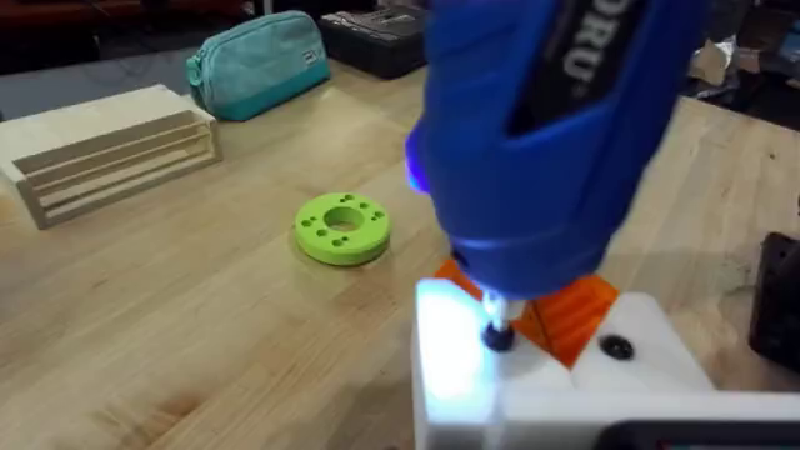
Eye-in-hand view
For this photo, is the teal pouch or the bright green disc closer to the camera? bright green disc
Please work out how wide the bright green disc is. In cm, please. 8.4
